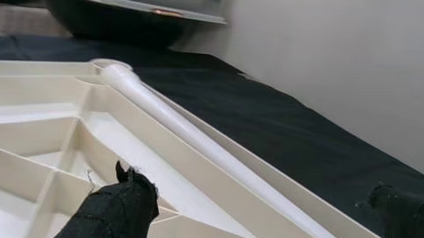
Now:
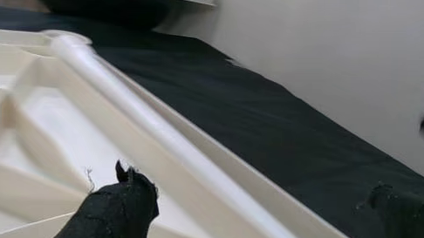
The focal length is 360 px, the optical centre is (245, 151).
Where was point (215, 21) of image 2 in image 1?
[227, 38]
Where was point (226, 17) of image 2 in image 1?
[237, 33]
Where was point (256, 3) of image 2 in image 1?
[266, 20]
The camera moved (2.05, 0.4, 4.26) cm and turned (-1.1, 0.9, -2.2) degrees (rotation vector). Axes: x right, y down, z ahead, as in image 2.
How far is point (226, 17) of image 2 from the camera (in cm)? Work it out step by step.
Match in image 1: (237, 33)
Lens distortion: small
Without the rotation = (237, 33) rotated by (1.1, -0.9, 2.2) degrees = (236, 25)
Parallax in x = 236 - 226 = 10 px
Pixels from centre = 236 - 245 = -9 px
Depth = (focal length * move right - pixels from centre * move ahead) / parallax = (360 * 2.05 - (-9) * 4.26) / 10 = (738 - (-38.34)) / 10 = 776.34 / 10 = 77.6 cm
